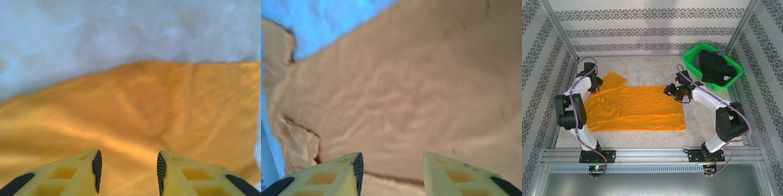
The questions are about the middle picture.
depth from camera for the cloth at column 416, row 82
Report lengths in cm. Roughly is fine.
Somewhere near 18cm.

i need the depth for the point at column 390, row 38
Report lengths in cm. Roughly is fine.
Around 19cm.

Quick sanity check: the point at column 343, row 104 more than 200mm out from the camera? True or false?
True.

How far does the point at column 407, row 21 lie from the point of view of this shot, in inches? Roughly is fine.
Its depth is about 7in.

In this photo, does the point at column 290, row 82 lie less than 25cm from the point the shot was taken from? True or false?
False.

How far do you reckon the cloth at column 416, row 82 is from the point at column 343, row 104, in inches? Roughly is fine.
Best guess: 6in.

